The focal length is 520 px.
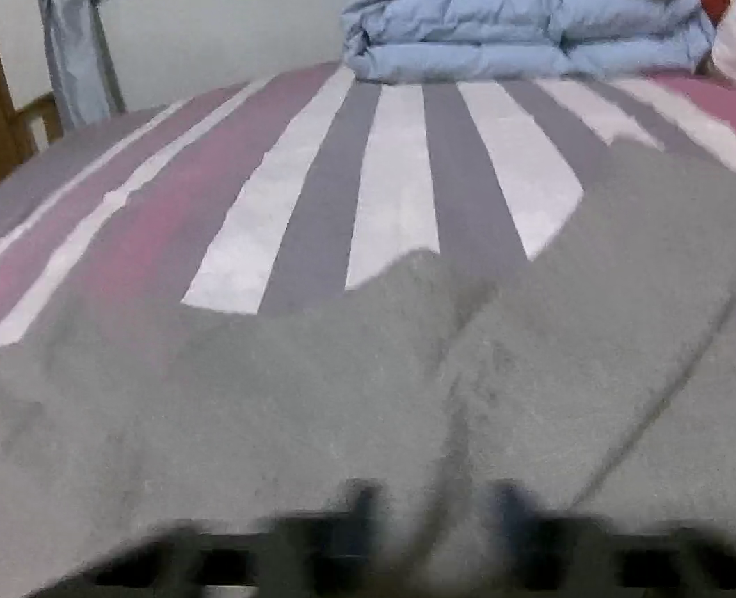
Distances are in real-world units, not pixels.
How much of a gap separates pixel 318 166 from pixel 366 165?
0.048 metres

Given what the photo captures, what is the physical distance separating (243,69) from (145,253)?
1.297 metres

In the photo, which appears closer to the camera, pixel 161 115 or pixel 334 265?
pixel 334 265

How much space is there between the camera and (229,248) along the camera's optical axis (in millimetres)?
357

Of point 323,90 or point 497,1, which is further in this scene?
point 323,90

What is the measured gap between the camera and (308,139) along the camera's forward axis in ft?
1.742

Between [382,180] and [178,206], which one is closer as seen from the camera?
[382,180]

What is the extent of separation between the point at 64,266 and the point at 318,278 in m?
0.283

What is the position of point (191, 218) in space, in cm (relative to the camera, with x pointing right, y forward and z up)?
(-15.2, 42.3, 7.2)

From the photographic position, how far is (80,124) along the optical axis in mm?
1390

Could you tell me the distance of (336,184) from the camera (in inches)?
16.19

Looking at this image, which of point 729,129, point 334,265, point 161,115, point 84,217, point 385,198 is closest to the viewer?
point 334,265

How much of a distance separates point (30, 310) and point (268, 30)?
4.368ft

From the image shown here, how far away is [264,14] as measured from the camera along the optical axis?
4.547ft

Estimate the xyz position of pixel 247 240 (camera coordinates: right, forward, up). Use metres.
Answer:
(-0.087, 0.362, 0.043)

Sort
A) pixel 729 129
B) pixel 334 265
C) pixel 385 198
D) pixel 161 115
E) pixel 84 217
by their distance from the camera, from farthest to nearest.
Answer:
pixel 161 115 > pixel 84 217 > pixel 729 129 > pixel 385 198 > pixel 334 265

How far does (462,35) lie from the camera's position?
643 millimetres

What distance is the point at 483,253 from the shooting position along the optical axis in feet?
0.946

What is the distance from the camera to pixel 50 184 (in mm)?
734

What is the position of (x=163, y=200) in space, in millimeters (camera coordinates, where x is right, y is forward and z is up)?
(-206, 483, 102)

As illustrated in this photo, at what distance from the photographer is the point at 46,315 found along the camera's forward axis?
35.3cm

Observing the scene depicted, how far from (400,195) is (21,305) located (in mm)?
340

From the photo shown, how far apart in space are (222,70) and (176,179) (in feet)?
3.745
